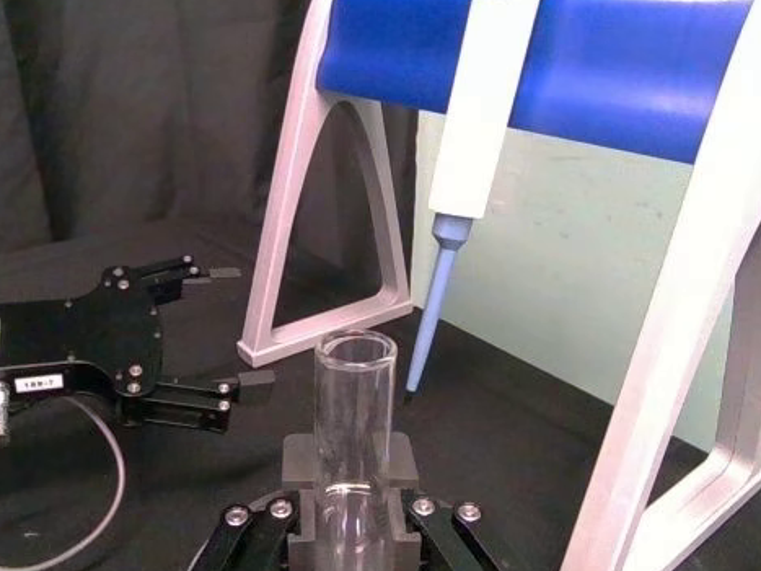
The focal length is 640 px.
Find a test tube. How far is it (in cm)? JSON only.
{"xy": [365, 488], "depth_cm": 14.2}
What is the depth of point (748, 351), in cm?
32.1
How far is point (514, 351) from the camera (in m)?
0.94
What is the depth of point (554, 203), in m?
0.80
